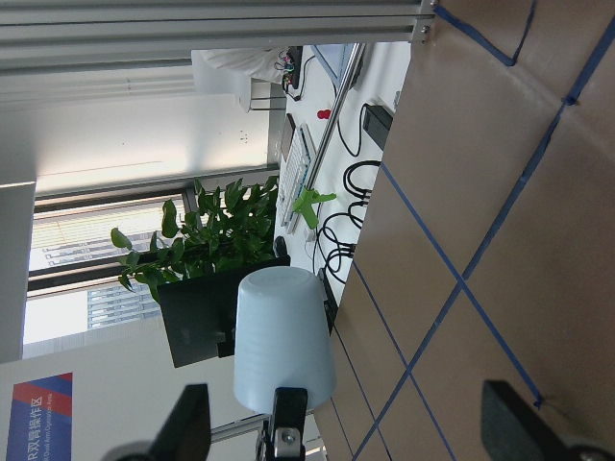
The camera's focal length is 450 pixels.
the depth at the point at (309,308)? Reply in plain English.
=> The point at (309,308) appears at a camera distance of 11.8 inches.
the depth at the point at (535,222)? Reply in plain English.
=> The point at (535,222) appears at a camera distance of 16.8 inches.
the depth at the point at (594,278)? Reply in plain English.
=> The point at (594,278) appears at a camera distance of 14.9 inches.
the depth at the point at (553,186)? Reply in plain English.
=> The point at (553,186) appears at a camera distance of 15.8 inches.
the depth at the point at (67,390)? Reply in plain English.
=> The point at (67,390) appears at a camera distance of 95.8 inches.
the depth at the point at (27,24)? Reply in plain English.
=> The point at (27,24) appears at a camera distance of 15.1 inches.
